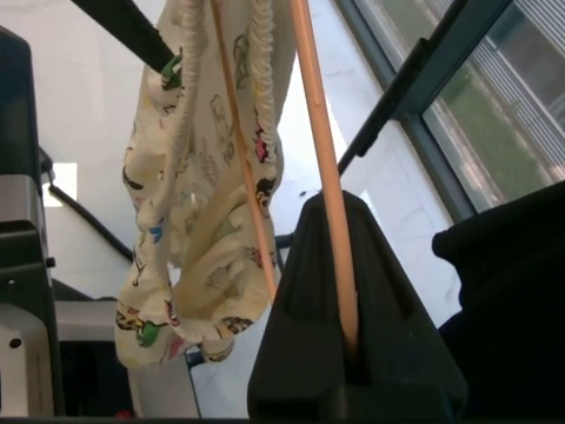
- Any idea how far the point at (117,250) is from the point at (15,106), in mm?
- 745 mm.
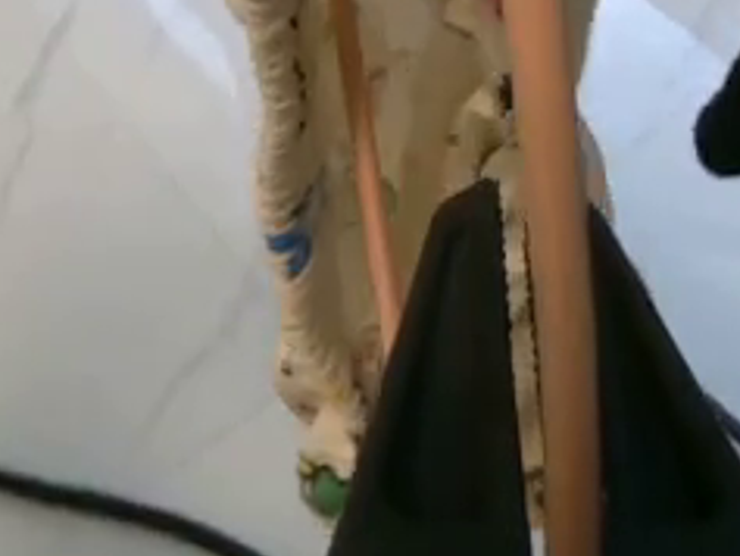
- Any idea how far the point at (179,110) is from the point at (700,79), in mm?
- 720 mm.
